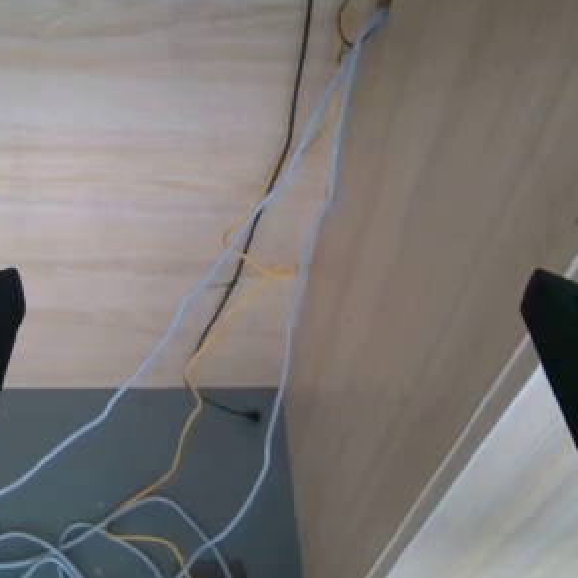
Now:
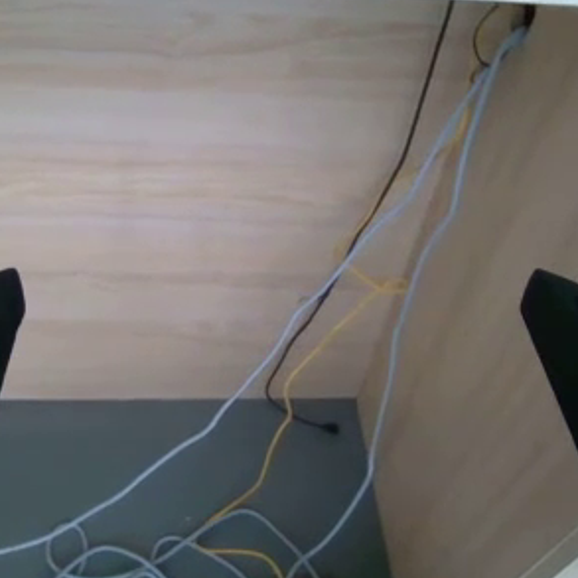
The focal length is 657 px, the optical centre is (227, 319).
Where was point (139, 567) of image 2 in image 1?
[45, 552]
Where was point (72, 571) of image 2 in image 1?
out of view
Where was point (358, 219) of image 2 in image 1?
[253, 205]
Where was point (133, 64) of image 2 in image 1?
[4, 47]
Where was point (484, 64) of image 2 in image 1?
[348, 44]
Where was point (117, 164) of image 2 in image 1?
[4, 148]
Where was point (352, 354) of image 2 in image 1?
[269, 342]
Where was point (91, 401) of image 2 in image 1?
[14, 387]
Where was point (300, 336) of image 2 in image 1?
[214, 323]
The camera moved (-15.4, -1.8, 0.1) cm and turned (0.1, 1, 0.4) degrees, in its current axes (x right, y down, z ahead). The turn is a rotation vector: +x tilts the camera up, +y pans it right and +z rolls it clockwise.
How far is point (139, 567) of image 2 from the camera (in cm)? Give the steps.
Match in image 1: (45, 552)
Lens distortion: small
With the camera's turn undone = (45, 552) rotated by (-0.1, -1, -0.4) degrees = (34, 556)
Shift in x = 34 − 139 = -105 px
Pixels from centre = 34 − 227 = -193 px
Depth = (focal length × move right − pixels from centre × move ahead) ÷ shift = (657 × (-15.4) − (-193) × 0.1) ÷ (-105) = (-10117.8 − (-19.3)) ÷ (-105) = -10098.5 ÷ (-105) = 96.2 cm
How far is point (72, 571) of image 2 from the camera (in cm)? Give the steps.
Match in image 1: out of view, so can't triangulate
Depth ≈ 97.1 cm
